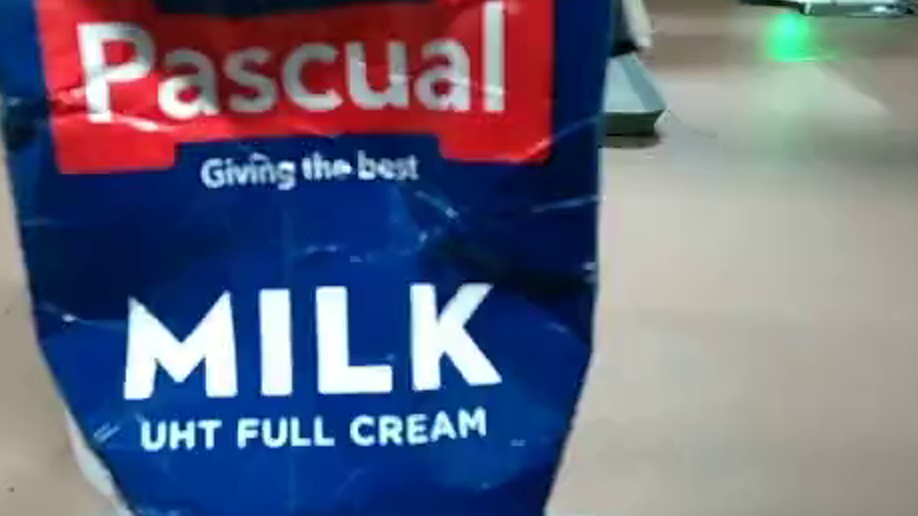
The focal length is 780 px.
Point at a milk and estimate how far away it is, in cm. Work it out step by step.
Position in the image: (317, 225)
Edge pixels: (13, 199), (599, 199)
Apparent span = 599 − 13 = 586 px
Actual span ≈ 5.7 cm
Distance from the camera = focal length × actual span / apparent span = 780 × 5.7 / 586 = 7.6 cm
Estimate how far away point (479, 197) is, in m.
0.077
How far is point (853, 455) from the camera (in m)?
0.274
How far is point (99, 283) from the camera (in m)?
0.077
